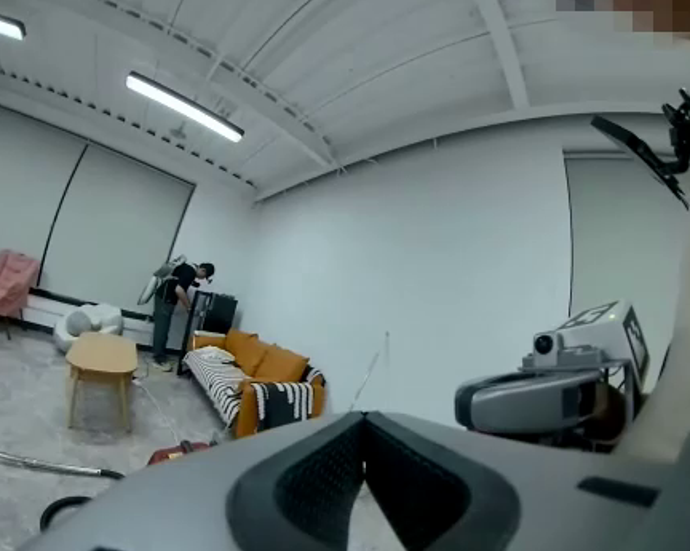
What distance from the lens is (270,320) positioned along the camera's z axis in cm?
272.8

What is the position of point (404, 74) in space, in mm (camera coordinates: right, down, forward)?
(427, -1525, 1521)

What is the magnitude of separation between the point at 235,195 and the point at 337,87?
264.1 centimetres

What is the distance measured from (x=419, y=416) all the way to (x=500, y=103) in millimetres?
2331

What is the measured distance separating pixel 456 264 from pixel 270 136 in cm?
244.2

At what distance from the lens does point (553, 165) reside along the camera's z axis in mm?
1231

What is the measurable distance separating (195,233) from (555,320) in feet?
13.729

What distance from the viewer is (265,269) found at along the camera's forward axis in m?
3.166

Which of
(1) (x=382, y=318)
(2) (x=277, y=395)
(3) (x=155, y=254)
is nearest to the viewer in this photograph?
(2) (x=277, y=395)

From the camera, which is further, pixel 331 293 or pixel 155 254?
pixel 155 254

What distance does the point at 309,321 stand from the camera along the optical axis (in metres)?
2.282

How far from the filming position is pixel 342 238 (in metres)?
2.329

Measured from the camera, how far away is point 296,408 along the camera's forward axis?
5.158ft

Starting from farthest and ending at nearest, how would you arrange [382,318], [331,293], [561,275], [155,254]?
[155,254] > [331,293] > [382,318] > [561,275]

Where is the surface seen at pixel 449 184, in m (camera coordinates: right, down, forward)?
(0.796, -0.715, 1.730)

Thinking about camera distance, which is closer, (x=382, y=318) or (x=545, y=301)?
(x=545, y=301)

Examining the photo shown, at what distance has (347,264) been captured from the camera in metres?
2.179

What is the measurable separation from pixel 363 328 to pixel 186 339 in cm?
210.7

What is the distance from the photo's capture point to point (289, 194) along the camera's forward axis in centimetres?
337.1

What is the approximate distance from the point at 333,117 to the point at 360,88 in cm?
45.6

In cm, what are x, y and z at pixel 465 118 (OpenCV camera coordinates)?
(95.7, -129.6, 167.4)

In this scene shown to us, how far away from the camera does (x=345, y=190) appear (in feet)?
8.326

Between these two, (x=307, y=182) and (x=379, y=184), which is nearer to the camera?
(x=379, y=184)
